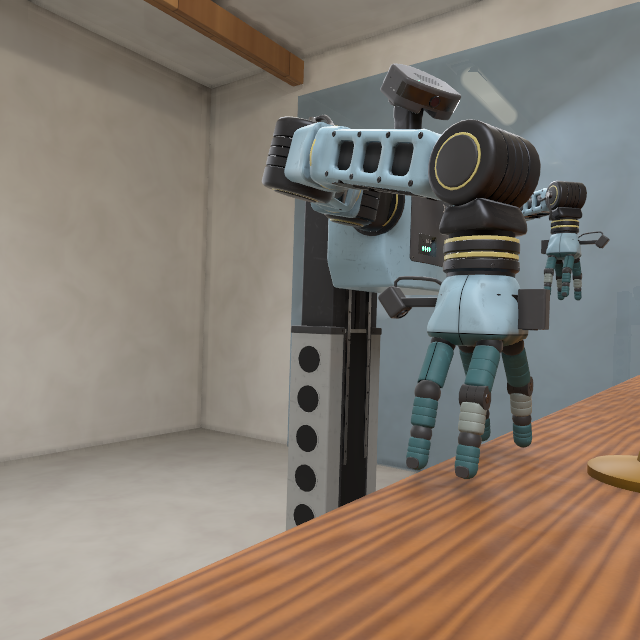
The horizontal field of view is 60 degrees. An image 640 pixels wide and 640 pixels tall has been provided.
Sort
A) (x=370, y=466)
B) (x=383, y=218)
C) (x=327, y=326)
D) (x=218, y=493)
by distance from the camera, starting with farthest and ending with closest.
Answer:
(x=218, y=493)
(x=370, y=466)
(x=327, y=326)
(x=383, y=218)

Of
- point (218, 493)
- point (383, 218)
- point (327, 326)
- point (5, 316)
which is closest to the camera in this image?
point (383, 218)

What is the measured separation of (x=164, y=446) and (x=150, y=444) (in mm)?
126

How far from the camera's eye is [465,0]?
3.367m

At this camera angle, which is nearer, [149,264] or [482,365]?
[482,365]

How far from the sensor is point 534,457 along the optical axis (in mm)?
496

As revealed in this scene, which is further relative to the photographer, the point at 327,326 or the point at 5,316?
the point at 5,316

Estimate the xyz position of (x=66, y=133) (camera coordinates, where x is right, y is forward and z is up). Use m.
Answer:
(-1.702, 3.732, 1.253)

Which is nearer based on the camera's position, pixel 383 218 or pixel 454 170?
pixel 454 170

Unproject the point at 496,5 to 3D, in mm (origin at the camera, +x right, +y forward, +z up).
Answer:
(1051, 3309, 1873)

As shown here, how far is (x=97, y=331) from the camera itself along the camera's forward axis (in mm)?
3945

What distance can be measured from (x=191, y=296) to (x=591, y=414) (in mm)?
4139

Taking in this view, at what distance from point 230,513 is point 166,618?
2.589m

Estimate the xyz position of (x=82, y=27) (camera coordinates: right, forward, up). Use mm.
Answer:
(-1628, 3808, 2005)

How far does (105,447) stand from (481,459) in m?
3.879

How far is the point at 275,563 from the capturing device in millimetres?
261

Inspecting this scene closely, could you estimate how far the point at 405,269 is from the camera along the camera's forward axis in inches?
41.19

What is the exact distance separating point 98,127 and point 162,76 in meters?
0.772

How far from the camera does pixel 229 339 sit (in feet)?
14.958

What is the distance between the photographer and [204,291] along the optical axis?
4745 millimetres

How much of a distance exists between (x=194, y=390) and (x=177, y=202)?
5.111ft

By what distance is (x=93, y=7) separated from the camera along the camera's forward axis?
3.566m

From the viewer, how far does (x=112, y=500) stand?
277.8 centimetres
